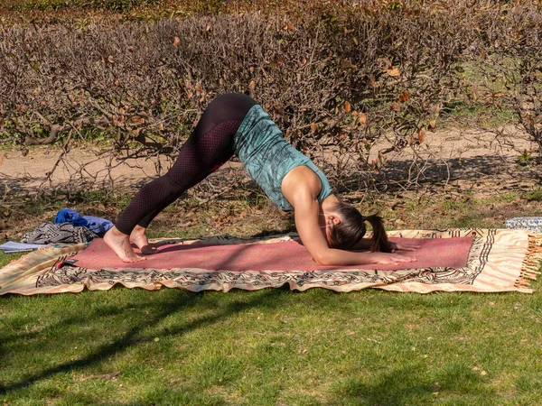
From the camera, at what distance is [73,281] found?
10031 millimetres

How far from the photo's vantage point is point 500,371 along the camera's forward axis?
23.3ft

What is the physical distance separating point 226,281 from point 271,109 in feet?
14.0

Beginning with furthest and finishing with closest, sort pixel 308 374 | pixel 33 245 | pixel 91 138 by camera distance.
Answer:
pixel 91 138
pixel 33 245
pixel 308 374

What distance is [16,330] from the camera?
8.74 meters

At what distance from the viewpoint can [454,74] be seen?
1410 centimetres

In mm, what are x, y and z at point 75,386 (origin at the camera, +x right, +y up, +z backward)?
(-945, -889, -7266)

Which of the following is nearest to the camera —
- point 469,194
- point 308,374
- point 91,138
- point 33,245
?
point 308,374

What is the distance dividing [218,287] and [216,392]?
8.33ft

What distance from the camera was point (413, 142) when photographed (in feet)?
44.3

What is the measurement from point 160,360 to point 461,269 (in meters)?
2.64

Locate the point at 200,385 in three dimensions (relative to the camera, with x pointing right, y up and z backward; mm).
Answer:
(-332, -868, -7136)

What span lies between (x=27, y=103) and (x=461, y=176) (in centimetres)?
466

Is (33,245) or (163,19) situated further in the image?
(163,19)

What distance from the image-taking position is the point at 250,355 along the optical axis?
7724mm

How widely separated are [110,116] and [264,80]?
147 centimetres

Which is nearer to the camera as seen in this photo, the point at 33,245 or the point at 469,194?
the point at 33,245

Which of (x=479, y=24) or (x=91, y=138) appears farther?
(x=91, y=138)

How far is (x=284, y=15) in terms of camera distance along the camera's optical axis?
1387 cm

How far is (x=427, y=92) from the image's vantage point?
1409cm

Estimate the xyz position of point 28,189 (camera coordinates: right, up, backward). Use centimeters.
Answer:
(-273, 15, -1693)

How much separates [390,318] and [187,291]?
64.8 inches

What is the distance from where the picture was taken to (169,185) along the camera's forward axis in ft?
33.4
